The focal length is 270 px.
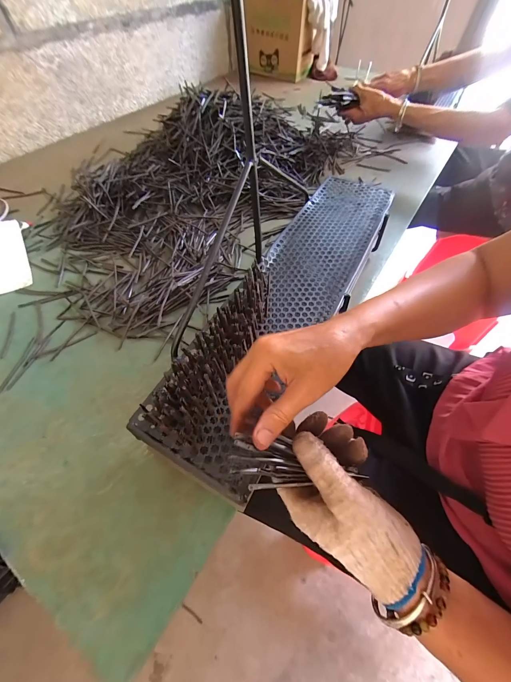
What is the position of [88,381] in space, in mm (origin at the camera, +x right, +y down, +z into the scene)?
(-254, 62, 414)

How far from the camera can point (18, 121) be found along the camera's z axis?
0.801 m

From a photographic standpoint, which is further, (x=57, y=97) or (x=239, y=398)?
(x=57, y=97)

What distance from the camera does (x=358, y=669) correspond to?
64.6 centimetres

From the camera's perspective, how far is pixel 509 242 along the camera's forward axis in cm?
28.6

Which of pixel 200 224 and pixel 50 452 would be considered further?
pixel 200 224

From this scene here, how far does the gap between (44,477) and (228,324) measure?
0.977ft

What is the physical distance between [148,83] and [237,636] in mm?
1821

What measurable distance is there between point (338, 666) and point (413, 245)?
135.3cm

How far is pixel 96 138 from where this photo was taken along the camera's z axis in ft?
3.025

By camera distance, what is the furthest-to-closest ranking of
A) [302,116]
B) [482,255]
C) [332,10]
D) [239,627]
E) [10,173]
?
[332,10], [302,116], [10,173], [239,627], [482,255]

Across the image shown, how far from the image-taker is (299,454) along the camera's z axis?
227mm

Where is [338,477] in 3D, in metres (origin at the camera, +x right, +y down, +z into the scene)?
(0.065, 0.106, 0.210)

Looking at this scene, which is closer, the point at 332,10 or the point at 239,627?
the point at 239,627

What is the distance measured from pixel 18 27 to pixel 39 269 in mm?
738

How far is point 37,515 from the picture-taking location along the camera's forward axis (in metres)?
0.313

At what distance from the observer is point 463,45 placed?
1602mm

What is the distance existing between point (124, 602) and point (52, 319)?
43.1 cm

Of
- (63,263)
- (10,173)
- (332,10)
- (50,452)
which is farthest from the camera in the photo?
(332,10)

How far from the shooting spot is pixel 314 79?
1.339 meters

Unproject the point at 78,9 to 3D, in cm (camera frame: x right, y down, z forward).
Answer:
(-52.2, -97.8, 80.1)

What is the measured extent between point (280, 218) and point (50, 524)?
67.8 centimetres

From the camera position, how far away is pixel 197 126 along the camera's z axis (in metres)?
0.727
